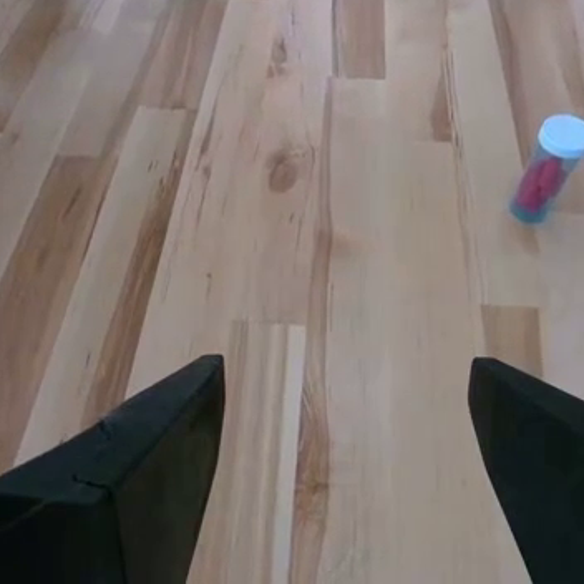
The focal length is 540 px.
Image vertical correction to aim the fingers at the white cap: up
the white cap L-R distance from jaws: 5 inches right
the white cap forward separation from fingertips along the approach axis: 8 inches
